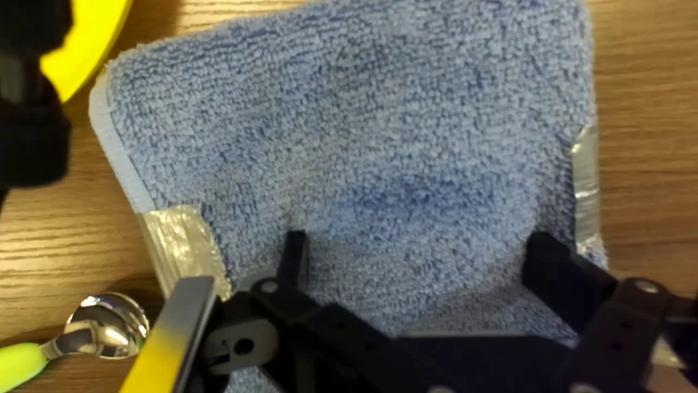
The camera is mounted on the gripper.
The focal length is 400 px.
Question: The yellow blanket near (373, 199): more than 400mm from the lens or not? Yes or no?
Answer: I don't see any yellow blanket in this image.

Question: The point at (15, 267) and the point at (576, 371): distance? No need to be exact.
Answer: Somewhere around 231mm.

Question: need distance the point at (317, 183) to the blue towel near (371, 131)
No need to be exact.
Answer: 30mm

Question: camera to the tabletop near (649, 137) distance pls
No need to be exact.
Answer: It's roughly 173mm from the lens.

